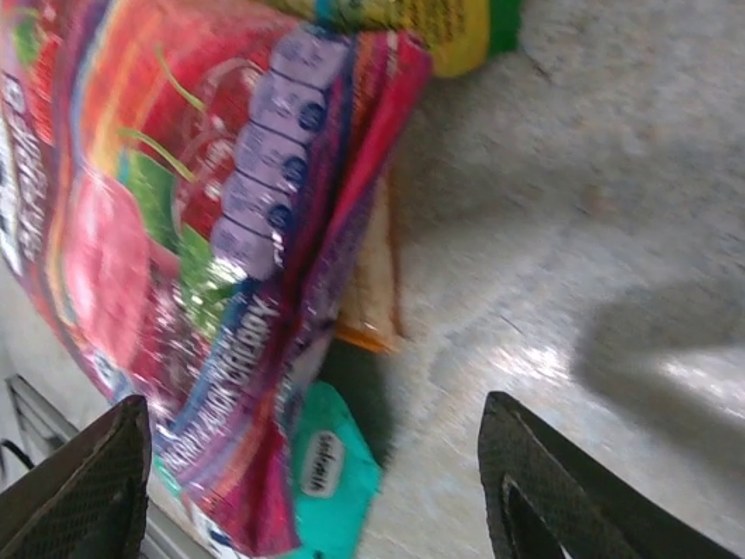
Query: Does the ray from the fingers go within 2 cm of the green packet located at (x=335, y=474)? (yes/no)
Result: No.
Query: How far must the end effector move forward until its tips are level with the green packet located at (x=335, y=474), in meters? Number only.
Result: 0.033
